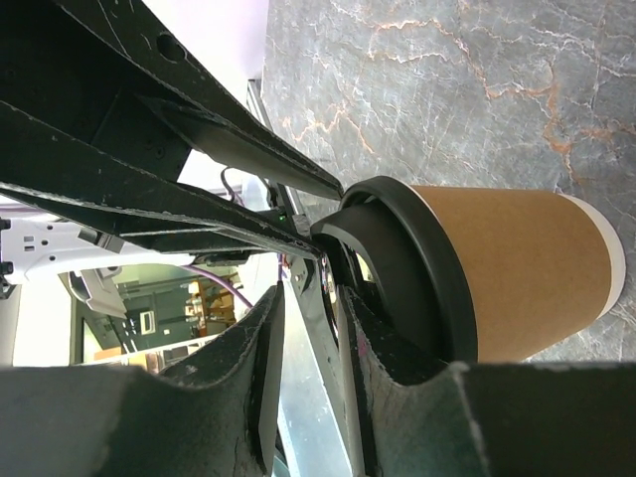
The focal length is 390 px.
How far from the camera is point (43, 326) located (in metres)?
3.853

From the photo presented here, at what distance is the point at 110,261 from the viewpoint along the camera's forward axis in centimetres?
45.7

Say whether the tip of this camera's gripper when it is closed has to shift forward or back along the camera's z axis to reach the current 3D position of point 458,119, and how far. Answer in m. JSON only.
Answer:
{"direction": "forward", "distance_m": 0.078}

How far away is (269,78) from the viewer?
588 mm

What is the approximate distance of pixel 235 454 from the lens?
0.212 ft

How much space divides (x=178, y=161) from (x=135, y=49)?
60 mm

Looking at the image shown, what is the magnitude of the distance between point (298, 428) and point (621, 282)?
0.675 meters

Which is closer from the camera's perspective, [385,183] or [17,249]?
[385,183]

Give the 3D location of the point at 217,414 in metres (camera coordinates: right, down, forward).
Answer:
(-0.013, 0.023, 0.050)

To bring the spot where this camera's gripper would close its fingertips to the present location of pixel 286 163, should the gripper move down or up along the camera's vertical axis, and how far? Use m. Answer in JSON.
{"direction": "up", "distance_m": 0.049}

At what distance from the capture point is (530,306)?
0.406 ft

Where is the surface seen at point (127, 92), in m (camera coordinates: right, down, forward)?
(-0.069, -0.054, 0.141)

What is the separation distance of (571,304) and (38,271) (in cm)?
47.2

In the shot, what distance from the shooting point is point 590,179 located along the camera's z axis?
0.159 m

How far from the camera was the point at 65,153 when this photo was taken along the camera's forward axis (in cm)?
10.9

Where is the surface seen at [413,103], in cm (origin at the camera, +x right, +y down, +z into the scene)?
(6.7, -9.2, 26.4)

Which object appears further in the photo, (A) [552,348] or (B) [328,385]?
(B) [328,385]

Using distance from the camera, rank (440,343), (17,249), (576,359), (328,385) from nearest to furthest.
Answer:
(440,343)
(576,359)
(17,249)
(328,385)

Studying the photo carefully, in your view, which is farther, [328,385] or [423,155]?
[328,385]

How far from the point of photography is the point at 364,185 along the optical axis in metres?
0.141

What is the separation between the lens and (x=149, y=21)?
119 millimetres

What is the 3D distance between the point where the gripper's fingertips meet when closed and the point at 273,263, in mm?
570

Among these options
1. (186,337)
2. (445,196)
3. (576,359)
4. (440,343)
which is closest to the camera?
(440,343)

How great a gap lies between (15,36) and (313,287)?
17.06 inches

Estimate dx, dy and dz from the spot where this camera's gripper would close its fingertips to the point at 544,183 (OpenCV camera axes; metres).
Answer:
(0.108, -0.047, 0.031)

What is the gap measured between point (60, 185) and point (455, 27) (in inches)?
8.43
